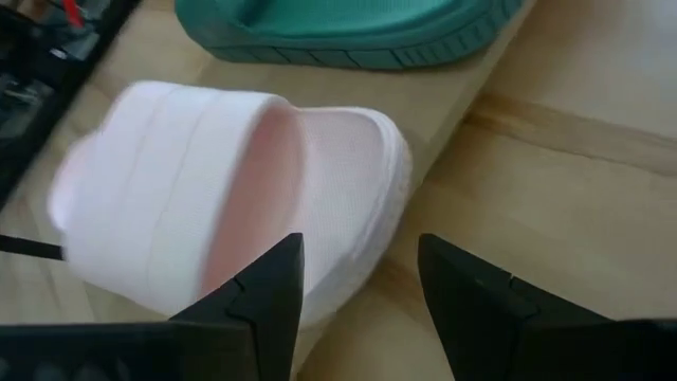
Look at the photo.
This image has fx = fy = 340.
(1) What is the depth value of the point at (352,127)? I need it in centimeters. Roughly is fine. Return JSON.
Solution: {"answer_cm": 13}
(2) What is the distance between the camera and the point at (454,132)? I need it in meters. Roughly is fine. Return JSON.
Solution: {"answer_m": 0.19}
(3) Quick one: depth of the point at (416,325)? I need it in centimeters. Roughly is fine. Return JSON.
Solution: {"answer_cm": 16}
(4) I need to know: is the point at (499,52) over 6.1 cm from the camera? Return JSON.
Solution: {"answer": true}
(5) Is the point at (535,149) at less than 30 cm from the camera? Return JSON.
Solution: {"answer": true}
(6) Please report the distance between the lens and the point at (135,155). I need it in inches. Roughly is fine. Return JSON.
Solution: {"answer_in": 5}
